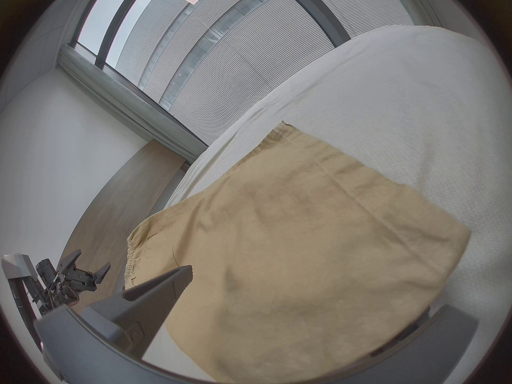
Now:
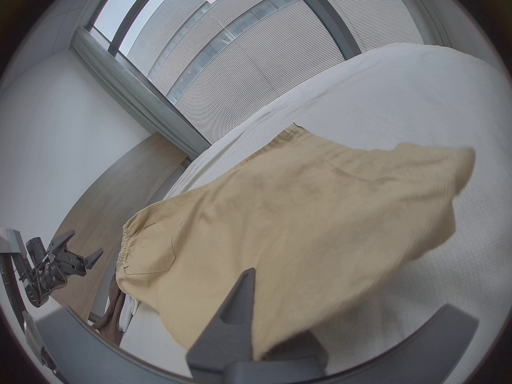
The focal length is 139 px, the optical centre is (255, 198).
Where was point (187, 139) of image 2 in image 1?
[184, 143]
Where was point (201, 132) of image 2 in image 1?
[198, 135]
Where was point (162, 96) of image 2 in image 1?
[154, 103]
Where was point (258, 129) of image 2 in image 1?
[250, 129]
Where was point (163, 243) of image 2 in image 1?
[164, 255]
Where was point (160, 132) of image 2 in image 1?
[156, 139]
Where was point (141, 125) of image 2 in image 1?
[137, 134]
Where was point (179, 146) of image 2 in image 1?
[177, 150]
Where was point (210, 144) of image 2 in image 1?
[207, 146]
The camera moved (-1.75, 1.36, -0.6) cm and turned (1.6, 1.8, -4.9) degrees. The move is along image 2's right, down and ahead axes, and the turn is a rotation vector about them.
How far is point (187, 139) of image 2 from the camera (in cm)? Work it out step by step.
Match in image 1: (184, 143)
Lens distortion: too large to triangulate
Depth by eye ≈ 110.3 cm
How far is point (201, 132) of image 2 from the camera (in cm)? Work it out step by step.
Match in image 1: (198, 135)
Lens distortion: too large to triangulate
Depth by eye ≈ 118.3 cm
